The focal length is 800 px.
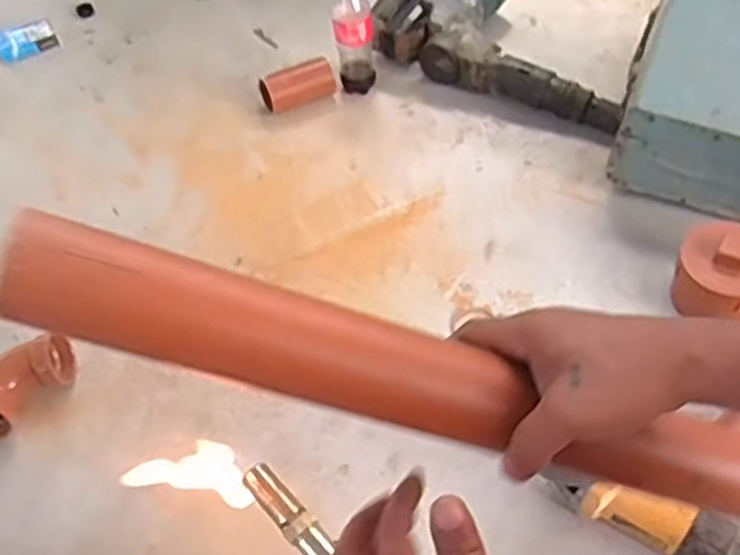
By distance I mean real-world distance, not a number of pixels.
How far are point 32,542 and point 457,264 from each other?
57.3 centimetres

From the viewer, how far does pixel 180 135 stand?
1.194 meters

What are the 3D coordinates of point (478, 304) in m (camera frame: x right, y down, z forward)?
(0.133, 0.037, 0.963)

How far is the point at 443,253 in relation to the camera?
101.1 centimetres

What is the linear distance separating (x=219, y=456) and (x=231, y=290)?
0.705 feet

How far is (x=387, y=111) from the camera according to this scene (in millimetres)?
1205

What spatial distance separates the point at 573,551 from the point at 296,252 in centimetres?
50.9

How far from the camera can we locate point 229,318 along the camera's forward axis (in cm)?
40.6

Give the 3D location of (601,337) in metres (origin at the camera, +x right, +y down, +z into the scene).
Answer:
(0.121, 0.033, 0.407)

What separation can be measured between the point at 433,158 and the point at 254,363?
30.20 inches

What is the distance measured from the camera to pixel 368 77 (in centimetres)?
122.9

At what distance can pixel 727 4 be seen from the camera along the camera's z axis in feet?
3.549

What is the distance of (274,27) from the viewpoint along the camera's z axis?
133.2 cm

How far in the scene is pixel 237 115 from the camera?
121.4cm

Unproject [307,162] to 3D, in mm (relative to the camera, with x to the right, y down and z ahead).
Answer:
(-85, -155, 1156)

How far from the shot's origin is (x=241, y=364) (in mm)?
408

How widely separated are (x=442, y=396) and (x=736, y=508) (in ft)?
0.691
